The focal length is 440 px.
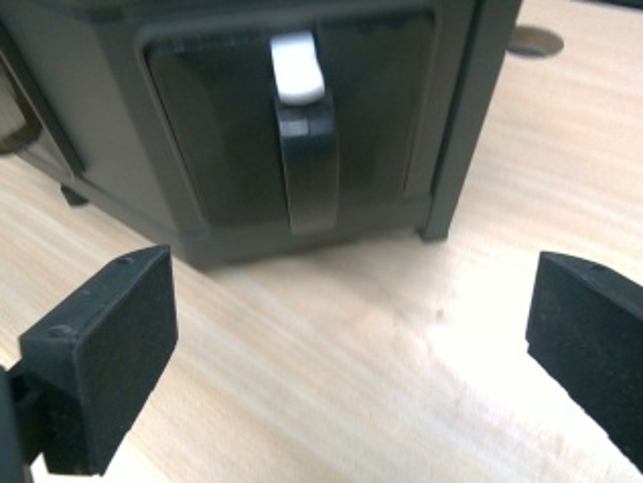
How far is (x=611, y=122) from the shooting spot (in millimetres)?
255

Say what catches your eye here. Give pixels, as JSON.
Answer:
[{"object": "white-tipped black handle", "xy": [305, 151]}]

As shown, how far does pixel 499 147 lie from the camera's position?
24.5 cm

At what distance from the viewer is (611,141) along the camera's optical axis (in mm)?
244

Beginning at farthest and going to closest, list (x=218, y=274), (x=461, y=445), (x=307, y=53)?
(x=218, y=274)
(x=461, y=445)
(x=307, y=53)

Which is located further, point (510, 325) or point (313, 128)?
point (510, 325)

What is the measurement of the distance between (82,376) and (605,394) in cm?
8.3

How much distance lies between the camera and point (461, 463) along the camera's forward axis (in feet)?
0.48

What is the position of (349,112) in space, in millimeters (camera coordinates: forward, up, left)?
(136, 40, -9)

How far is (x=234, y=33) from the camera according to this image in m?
0.12

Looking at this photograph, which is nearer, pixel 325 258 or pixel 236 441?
pixel 236 441

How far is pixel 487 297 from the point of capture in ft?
0.61

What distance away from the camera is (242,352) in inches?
6.85

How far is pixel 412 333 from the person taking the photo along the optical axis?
0.18 metres

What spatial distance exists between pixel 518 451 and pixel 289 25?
0.15 m

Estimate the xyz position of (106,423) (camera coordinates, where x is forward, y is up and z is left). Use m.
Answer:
(0.066, -0.028, 0.033)

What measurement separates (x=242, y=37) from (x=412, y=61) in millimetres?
49

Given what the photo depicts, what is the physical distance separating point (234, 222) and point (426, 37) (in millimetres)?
92
